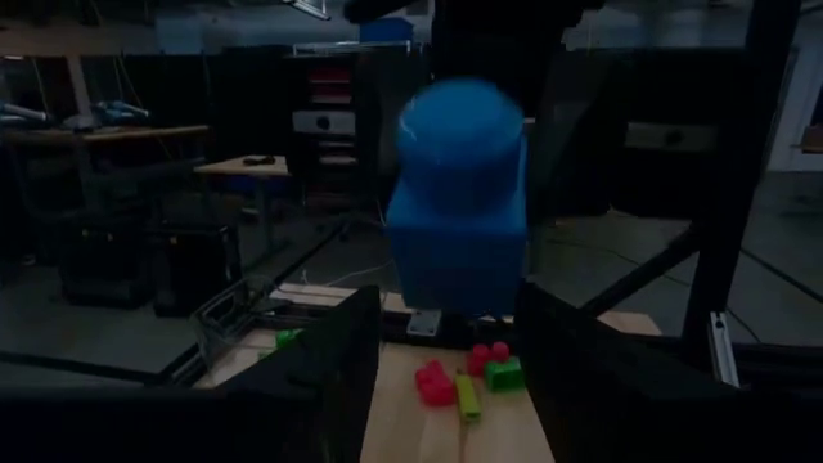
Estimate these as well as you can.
Relative to the blue block at <455, 217>, does the chunky green block at <504, 373> belong to the background or the foreground of the shot? Format: JSON Answer: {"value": "the background"}
In a depth map coloured red for near and blue for far, would the chunky green block at <504, 373> be bluer than the blue block at <455, 217>? Format: JSON Answer: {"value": "yes"}
